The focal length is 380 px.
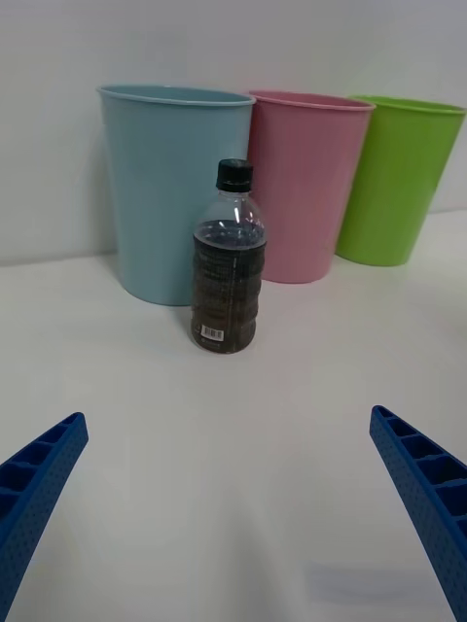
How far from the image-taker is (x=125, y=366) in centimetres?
36.7

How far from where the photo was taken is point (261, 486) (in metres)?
0.27

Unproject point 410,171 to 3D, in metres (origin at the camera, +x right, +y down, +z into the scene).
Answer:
(0.241, -0.192, 0.515)

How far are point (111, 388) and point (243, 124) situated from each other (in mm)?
285

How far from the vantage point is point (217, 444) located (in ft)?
0.96

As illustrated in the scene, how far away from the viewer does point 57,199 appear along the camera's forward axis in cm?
49.5

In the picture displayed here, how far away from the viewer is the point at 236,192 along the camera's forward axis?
321 mm

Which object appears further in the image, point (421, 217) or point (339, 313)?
point (421, 217)

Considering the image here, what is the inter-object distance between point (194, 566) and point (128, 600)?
0.04 metres

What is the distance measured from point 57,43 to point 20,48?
38 millimetres

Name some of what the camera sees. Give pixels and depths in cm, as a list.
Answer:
- pink bin (307, 180): 45.0 cm
- PET bottle (227, 281): 34.6 cm
- light blue bin (169, 185): 38.1 cm

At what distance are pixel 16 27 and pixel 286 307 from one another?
1.372 ft

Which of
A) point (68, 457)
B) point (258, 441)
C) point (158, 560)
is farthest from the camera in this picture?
point (258, 441)

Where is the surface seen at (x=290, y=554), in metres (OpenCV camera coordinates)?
(0.035, 0.146, 0.229)

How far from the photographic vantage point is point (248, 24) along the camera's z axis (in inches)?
18.75

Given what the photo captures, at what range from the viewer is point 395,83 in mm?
605

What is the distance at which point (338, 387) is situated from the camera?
35.7 cm

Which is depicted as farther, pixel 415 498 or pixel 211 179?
pixel 211 179
